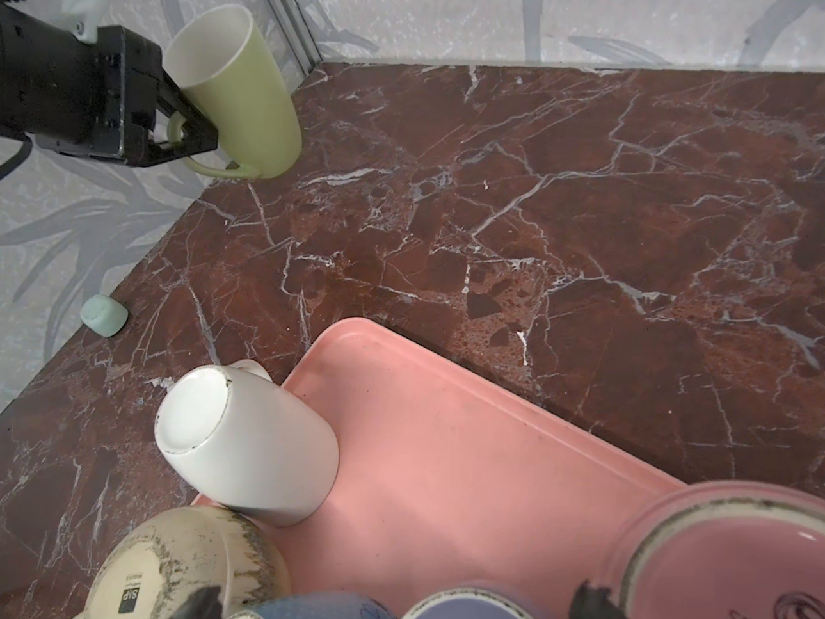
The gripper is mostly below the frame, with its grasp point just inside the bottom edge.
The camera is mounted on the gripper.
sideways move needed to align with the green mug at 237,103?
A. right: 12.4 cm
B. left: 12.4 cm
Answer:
B.
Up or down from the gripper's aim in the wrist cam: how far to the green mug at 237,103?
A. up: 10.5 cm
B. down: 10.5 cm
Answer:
A.
